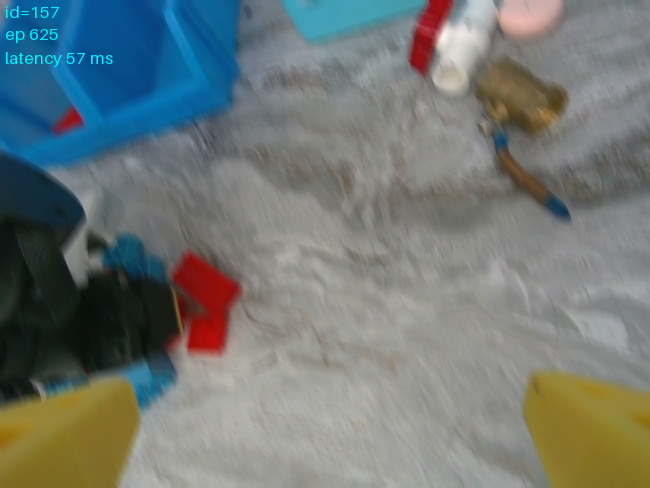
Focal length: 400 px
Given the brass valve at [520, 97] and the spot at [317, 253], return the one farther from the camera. spot at [317, 253]
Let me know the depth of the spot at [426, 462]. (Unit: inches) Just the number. 10.0
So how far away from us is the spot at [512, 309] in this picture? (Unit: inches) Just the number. 10.5
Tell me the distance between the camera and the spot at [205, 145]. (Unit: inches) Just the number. 17.6
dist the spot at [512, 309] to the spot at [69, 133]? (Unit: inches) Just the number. 19.8
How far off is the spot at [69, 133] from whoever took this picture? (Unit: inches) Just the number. 18.3
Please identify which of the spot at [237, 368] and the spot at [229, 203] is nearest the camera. spot at [237, 368]
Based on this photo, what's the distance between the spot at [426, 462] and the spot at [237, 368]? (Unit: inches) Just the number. 6.4
